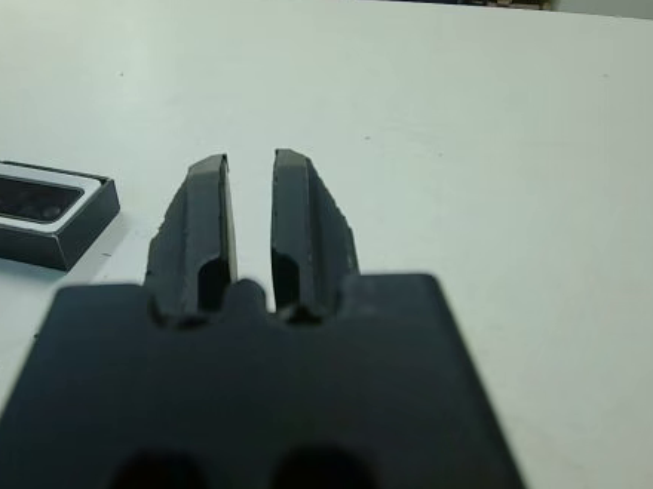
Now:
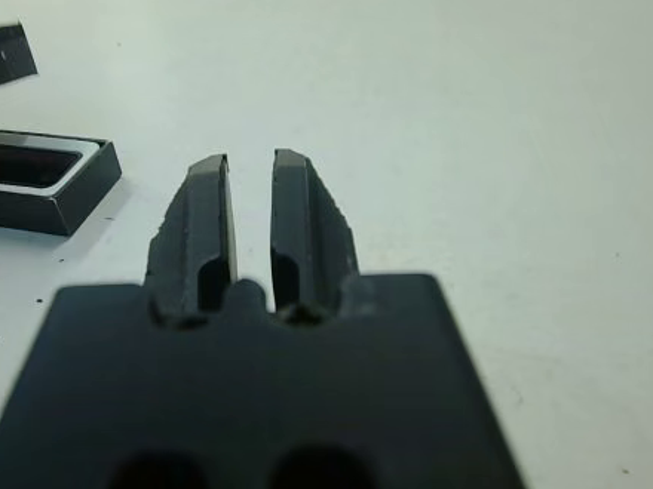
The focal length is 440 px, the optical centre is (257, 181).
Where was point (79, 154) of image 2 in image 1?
[81, 191]
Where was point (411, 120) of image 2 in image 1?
[398, 170]
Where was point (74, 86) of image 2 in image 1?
[77, 115]
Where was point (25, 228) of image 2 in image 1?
[26, 261]
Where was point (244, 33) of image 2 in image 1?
[242, 69]
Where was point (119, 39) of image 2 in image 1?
[121, 68]
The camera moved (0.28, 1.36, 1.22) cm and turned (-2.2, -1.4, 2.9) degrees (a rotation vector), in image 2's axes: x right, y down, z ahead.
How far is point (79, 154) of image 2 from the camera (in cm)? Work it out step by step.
In image 1: (81, 191)
Lens distortion: small
With the camera's turn undone = (81, 191) rotated by (2.2, 1.4, -2.9) degrees = (94, 183)
Disparity in y = 183 − 154 = 29 px
Pixels from centre = 183 − 181 = 2 px
Depth = (focal length × move down − pixels from centre × move ahead) ÷ disparity = (440 × 1.36 − 2 × 1.22) ÷ 29 = (598.4 − 2.44) ÷ 29 = 595.96 ÷ 29 = 20.6 cm
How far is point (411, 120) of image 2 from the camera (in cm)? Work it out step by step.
In image 1: (398, 170)
Lens distortion: small
With the camera's turn undone = (398, 170) rotated by (2.2, 1.4, -2.9) degrees = (409, 145)
Disparity in y = 145 − 120 = 25 px
Pixels from centre = 145 − 181 = -36 px
Depth = (focal length × move down − pixels from centre × move ahead) ÷ disparity = (440 × 1.36 − (-36) × 1.22) ÷ 25 = (598.4 − (-43.92)) ÷ 25 = 642.32 ÷ 25 = 25.7 cm
